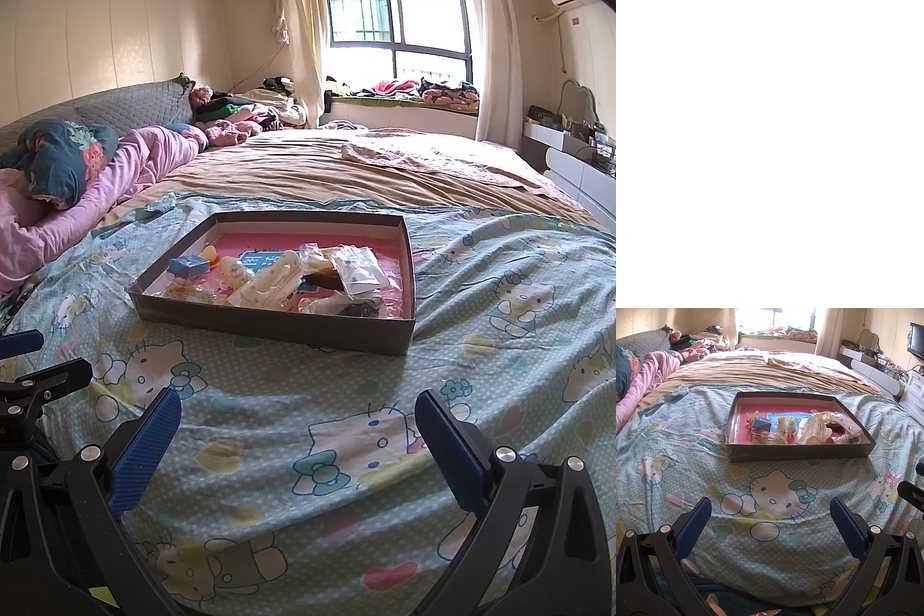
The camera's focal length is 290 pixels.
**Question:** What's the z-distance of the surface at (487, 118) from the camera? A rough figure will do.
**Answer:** The camera is 182 cm from the surface at (487, 118).

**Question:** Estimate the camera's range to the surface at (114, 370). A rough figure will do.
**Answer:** It's about 24 cm away.

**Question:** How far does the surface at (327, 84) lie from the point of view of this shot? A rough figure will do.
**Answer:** I'd estimate 222 cm.

